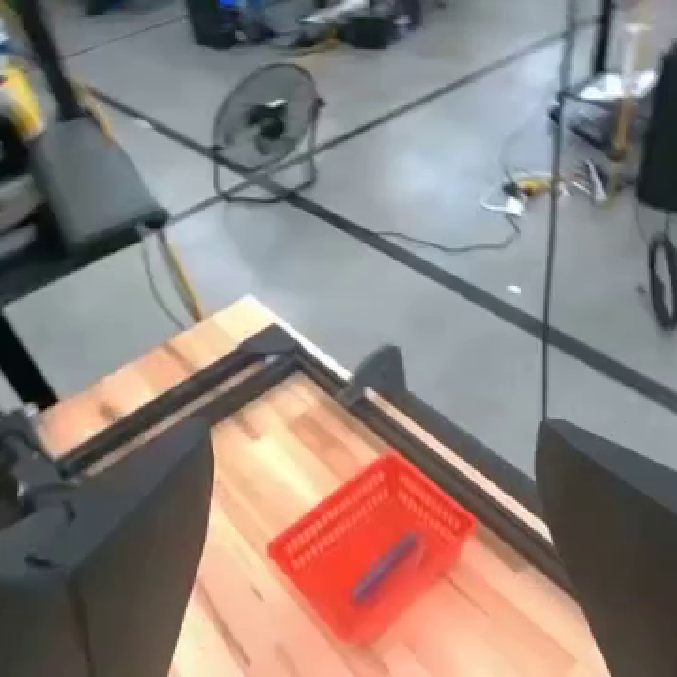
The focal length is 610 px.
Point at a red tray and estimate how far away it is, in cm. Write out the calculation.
Position in the image: (371, 536)
Endpoints: (329, 496), (421, 595)
Apparent size = sqrt((421 - 329)**2 + (595 - 496)**2) = 135 px
Physical size ~ 11.6 cm
Distance = focal length * physical size / apparent size = 610 * 11.6 / 135 = 52.4 cm
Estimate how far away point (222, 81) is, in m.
4.23
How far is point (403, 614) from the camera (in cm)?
52.5
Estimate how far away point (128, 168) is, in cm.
96.2
